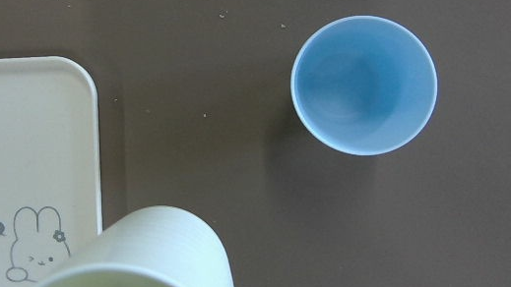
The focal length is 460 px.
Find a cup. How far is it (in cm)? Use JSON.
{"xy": [363, 80], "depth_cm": 32.6}
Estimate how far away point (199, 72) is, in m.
0.349
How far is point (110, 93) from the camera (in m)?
0.362
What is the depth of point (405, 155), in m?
0.323
